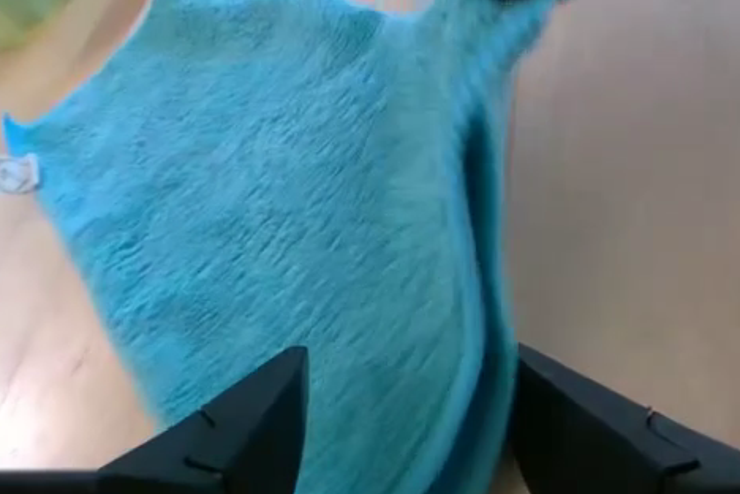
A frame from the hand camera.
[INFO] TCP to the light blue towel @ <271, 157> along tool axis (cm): 8.1
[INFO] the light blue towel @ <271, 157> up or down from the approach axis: up
